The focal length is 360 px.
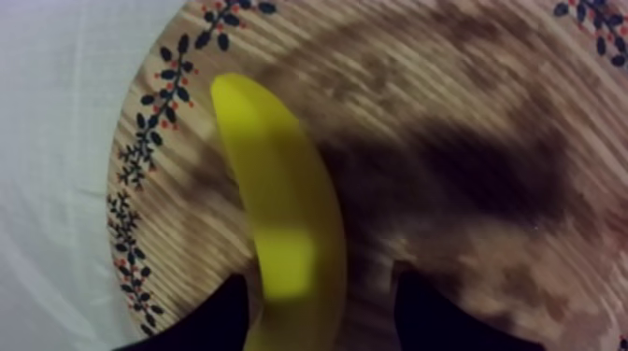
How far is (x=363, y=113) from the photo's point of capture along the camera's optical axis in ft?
0.49

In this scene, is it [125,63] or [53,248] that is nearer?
[125,63]

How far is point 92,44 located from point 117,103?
48 mm

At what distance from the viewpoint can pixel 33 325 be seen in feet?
0.98

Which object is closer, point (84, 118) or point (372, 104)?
point (372, 104)

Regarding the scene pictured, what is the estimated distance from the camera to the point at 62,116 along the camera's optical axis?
0.22 meters

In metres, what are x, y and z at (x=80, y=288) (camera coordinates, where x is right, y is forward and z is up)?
(-0.197, 0.249, -0.093)

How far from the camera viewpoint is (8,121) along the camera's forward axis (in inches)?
9.34

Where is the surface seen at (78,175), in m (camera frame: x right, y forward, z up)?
(-0.171, 0.222, 0.003)

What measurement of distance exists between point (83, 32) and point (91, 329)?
0.25 metres

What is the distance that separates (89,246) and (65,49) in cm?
14.8

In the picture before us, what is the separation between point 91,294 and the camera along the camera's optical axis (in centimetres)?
24.7

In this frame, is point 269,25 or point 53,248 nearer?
point 269,25

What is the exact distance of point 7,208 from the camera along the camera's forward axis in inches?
10.46

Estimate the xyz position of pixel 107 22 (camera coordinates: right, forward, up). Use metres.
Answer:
(-0.129, 0.184, 0.098)

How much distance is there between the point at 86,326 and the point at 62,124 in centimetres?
18.1

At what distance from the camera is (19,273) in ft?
0.93

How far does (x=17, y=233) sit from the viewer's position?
268 mm

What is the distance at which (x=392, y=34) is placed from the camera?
13.8 cm

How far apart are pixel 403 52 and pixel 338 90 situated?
32 mm

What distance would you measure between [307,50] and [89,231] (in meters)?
0.21

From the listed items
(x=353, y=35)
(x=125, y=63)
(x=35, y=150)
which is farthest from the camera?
(x=35, y=150)

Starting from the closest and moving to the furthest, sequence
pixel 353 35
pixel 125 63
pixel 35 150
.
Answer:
pixel 353 35, pixel 125 63, pixel 35 150
